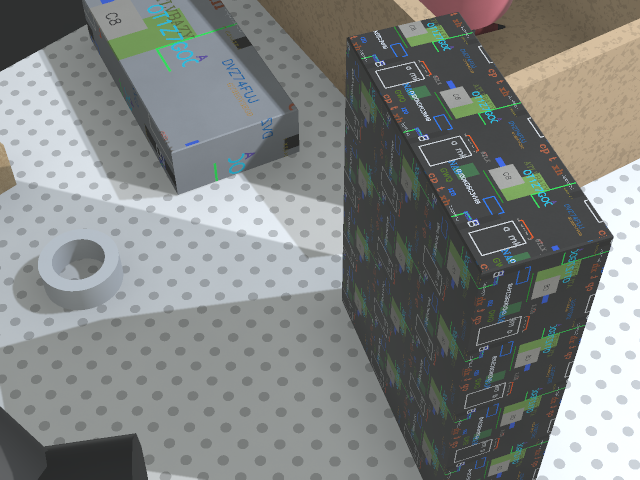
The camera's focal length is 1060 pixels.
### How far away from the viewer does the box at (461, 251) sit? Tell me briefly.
The box at (461, 251) sits about 16.4 inches away.

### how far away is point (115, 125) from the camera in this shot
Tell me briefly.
That's 29.5 inches.

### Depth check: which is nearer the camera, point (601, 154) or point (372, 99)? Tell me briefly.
Point (372, 99) sits closer.

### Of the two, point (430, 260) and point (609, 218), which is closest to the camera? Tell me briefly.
Point (430, 260) is nearer.

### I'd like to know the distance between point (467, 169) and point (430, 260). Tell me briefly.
Estimated: 1.8 inches.

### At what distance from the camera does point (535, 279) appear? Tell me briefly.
16.4 inches, roughly.

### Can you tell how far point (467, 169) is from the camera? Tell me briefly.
Roughly 17.2 inches from the viewpoint.

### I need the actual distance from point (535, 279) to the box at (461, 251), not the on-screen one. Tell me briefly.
About 1.2 inches.

